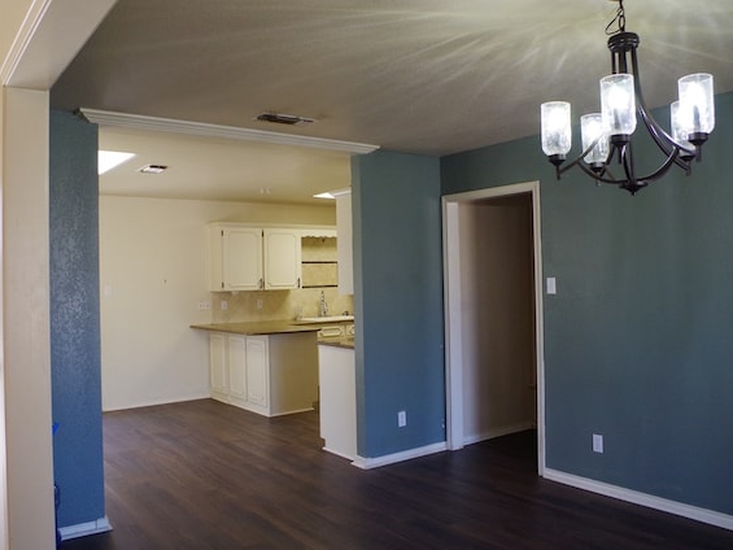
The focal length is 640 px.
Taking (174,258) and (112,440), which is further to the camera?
(174,258)

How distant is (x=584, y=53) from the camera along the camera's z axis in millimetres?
2892

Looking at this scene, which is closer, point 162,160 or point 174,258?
point 162,160

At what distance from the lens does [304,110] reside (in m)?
3.78

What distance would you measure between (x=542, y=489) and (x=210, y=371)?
4.75 m

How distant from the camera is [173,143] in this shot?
4.60 metres

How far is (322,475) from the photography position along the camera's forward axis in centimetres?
467

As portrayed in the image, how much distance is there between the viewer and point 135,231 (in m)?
7.42

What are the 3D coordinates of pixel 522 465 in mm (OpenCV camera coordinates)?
(1168, 1425, 4799)

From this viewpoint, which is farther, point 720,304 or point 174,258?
point 174,258

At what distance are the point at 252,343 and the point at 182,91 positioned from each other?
401 cm

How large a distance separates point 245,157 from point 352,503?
2775 mm

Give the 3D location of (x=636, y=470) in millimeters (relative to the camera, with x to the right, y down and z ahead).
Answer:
(1666, 1205, 3940)

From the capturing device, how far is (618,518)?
146 inches

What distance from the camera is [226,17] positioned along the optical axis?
2399mm

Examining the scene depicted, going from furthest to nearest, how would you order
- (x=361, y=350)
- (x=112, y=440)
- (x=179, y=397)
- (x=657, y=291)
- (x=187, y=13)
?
(x=179, y=397)
(x=112, y=440)
(x=361, y=350)
(x=657, y=291)
(x=187, y=13)

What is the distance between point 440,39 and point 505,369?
371cm

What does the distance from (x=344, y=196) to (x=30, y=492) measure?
11.4ft

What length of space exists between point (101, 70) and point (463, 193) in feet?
9.66

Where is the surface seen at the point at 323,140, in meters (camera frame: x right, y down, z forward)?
(-0.31, -0.96, 4.61)

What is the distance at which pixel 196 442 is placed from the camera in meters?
5.68

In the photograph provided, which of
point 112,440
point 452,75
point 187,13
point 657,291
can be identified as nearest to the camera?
point 187,13

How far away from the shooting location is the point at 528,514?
12.5 ft
